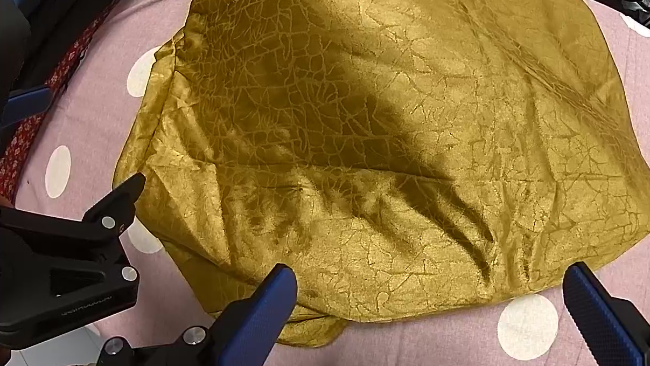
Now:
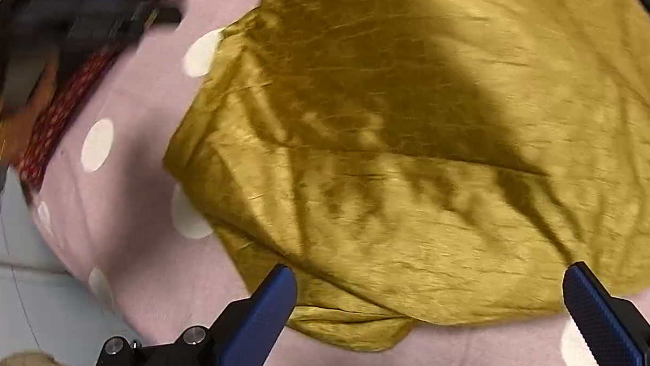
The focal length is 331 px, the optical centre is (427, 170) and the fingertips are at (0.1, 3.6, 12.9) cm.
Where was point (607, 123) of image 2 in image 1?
[513, 121]
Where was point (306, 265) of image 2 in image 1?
[238, 274]
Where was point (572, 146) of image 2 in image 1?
[473, 148]
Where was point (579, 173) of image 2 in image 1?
[482, 174]
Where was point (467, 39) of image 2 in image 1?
[362, 50]
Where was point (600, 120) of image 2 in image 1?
[504, 119]
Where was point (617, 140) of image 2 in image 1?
[525, 138]
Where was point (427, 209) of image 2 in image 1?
[338, 216]
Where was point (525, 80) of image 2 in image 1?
[421, 86]
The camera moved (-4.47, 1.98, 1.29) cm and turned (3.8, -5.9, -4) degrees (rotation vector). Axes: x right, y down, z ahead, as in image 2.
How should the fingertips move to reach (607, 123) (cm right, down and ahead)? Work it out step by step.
In image 1: (513, 121)
Lens distortion: too large to triangulate
Estimated depth ~ 23.1 cm
Right of the camera ~ 14.2 cm
Down from the camera ~ -3.7 cm
Offset = (right, down, depth) - fingertips = (14.2, -3.7, 23.1) - (0.1, 3.6, 12.9) = (14.1, -7.3, 10.2) cm
Between the fingers? no
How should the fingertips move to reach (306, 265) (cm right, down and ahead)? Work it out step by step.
In image 1: (238, 274)
Lens distortion: too large to triangulate
Estimated depth ~ 20.4 cm
Right of the camera ~ -8.1 cm
Down from the camera ~ 6.3 cm
Offset = (right, down, depth) - fingertips = (-8.1, 6.3, 20.4) - (0.1, 3.6, 12.9) = (-8.2, 2.7, 7.5) cm
Between the fingers? no
